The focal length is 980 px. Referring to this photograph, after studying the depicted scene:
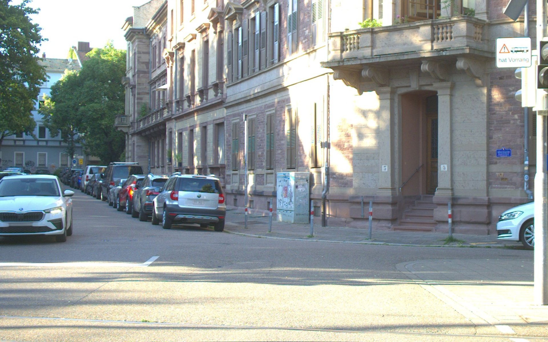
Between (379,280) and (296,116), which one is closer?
(379,280)

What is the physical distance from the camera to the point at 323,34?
101 ft

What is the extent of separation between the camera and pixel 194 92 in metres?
52.6

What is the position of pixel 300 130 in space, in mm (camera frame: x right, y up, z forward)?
(957, 1237, 33092)

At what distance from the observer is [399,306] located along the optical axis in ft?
37.3

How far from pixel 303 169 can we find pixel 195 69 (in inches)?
858

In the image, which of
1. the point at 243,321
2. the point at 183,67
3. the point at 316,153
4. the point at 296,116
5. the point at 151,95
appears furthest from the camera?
the point at 151,95

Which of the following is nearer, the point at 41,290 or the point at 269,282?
the point at 41,290

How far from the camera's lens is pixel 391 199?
27.4m

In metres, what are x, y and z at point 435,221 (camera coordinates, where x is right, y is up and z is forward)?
(4.53, -1.50, 27.08)

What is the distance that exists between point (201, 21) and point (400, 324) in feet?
138

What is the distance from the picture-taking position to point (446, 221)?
1028 inches

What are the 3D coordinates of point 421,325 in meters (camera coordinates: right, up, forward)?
(1.51, -1.59, 9.93)

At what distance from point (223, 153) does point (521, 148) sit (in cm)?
2222

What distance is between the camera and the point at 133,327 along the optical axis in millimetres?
9731

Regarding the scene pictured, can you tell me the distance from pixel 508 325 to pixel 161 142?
65.9 metres

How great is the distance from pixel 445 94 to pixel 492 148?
1972 millimetres

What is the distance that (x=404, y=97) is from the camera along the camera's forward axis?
27411 mm

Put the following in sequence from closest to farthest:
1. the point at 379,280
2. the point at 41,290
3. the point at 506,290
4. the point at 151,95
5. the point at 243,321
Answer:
the point at 243,321, the point at 41,290, the point at 506,290, the point at 379,280, the point at 151,95

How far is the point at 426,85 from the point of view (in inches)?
1052

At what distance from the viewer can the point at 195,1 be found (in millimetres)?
53019

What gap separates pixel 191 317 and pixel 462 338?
285 centimetres

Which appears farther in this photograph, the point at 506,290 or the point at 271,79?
the point at 271,79
